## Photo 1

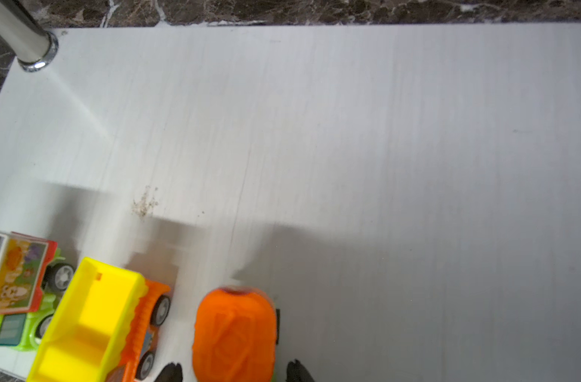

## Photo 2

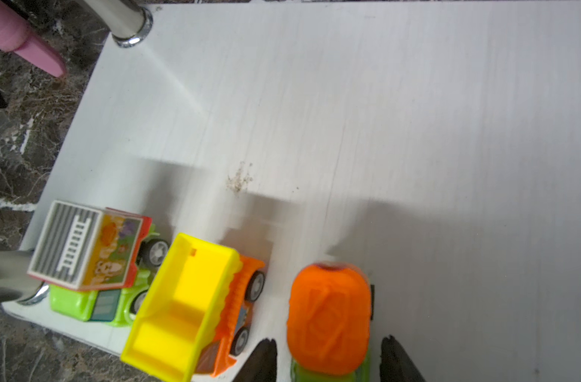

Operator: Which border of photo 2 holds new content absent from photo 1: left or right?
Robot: left
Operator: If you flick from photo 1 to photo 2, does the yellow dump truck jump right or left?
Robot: right
